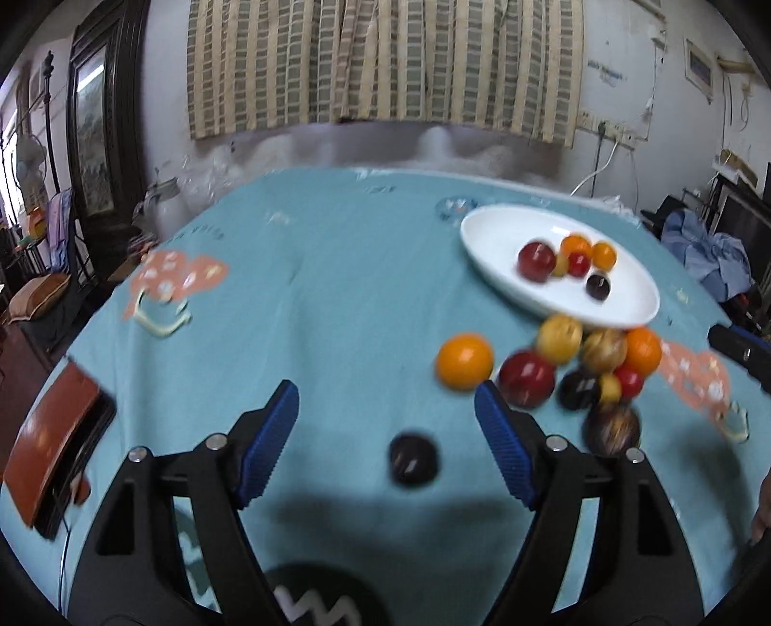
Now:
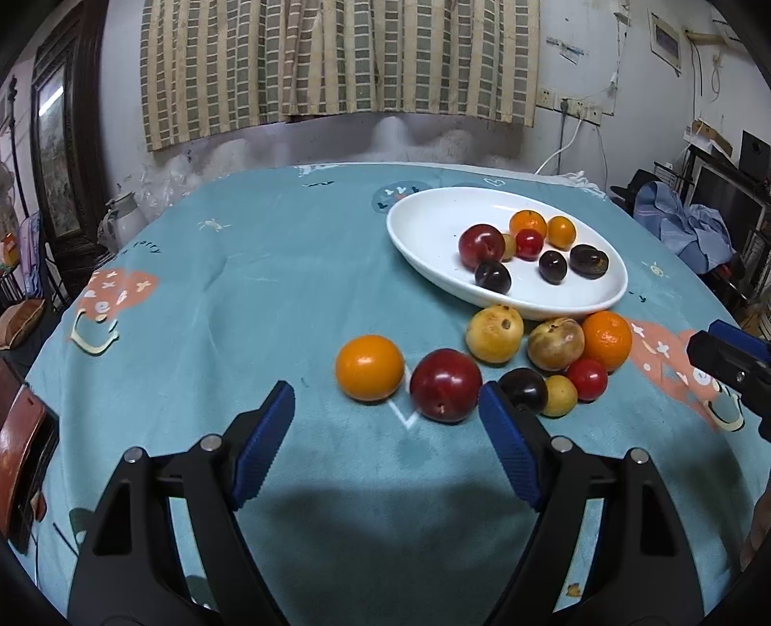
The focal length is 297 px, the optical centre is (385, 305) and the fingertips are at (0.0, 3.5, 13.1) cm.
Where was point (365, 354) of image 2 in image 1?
[466, 349]
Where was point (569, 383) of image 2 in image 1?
[616, 383]
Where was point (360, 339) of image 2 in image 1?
[461, 336]
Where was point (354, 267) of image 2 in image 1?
[429, 271]
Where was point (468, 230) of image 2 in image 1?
[526, 247]
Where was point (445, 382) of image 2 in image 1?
[529, 376]
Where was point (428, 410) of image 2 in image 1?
[513, 400]
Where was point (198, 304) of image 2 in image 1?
[282, 293]
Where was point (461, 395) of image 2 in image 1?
[542, 388]
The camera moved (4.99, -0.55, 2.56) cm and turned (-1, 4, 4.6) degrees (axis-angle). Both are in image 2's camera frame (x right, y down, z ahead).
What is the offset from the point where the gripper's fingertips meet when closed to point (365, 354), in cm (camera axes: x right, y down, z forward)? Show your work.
Same point in image 1: (466, 349)
Lens distortion: small
With the camera's turn undone = (466, 349) rotated by (1, -4, -4.6) degrees = (447, 337)
Parallax in x = 447 - 365 = 82 px
Pixels from centre = 447 - 385 = 62 px
Depth = (focal length × move right - pixels from centre × move ahead) / parallax = (297 × 4.99 - 62 × 2.56) / 82 = (1482.03 - 158.72) / 82 = 1323.31 / 82 = 16.1 cm
Right of the camera = (x - centre x) × depth / focal length = (365 - 385) × 16.1 / 297 = -1.1 cm
Down from the camera = (y - centre y) × depth / focal length = (354 - 305) × 16.1 / 297 = 2.7 cm
Offset = (right, down, depth) - fingertips = (-1.1, 2.7, 16.1) - (0.0, 3.5, 13.1) = (-1.1, -0.8, 3.0) cm
Is that point where the fingertips would close? no
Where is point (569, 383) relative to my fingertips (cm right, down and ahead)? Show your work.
Same point in image 1: (616, 383)
Lens distortion: too large to triangulate
Depth by eye ≈ 14.9 cm
Right of the camera ≈ 11.0 cm
Down from the camera ≈ 4.6 cm
Offset = (right, down, depth) - fingertips = (11.0, 4.6, 14.9) - (0.0, 3.5, 13.1) = (11.0, 1.1, 1.8) cm
Is that point where the fingertips would close? no
